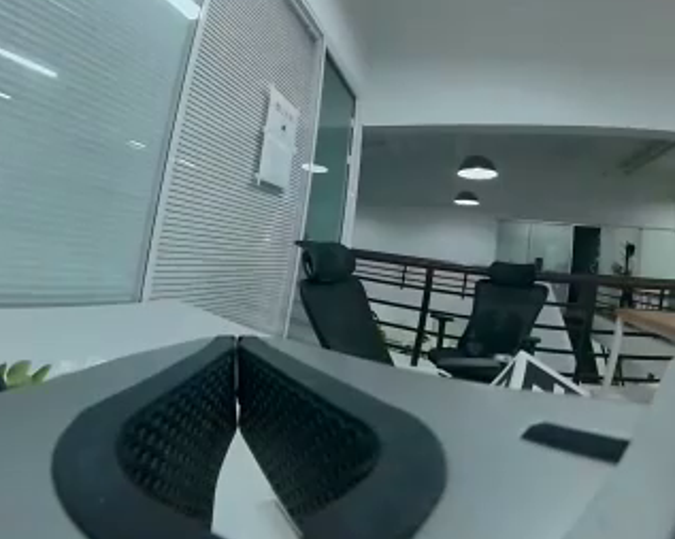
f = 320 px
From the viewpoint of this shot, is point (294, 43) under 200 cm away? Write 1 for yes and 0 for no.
1
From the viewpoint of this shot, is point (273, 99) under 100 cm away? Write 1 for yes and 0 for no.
0
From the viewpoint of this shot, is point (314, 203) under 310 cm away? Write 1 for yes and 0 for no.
1
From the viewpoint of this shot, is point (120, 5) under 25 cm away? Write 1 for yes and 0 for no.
0
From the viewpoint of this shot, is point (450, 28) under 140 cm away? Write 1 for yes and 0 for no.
0
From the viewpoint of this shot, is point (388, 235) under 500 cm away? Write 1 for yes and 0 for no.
0
